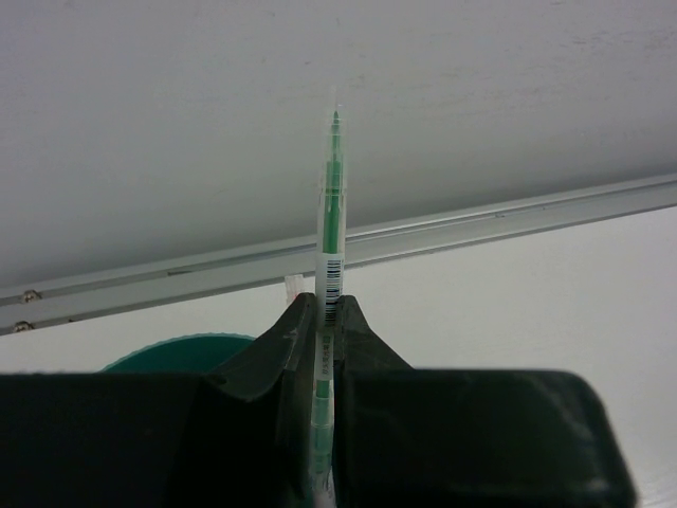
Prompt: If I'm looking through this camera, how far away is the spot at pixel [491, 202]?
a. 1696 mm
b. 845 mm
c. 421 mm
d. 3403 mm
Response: c.

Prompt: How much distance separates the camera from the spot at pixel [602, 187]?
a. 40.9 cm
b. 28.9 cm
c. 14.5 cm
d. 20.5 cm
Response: a.

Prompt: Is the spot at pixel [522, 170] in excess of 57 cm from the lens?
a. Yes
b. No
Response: b.

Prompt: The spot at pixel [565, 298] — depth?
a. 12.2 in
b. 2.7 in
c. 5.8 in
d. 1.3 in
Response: a.

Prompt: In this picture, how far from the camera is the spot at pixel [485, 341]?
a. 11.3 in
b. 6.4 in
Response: a.

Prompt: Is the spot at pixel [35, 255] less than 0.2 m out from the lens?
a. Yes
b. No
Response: b.

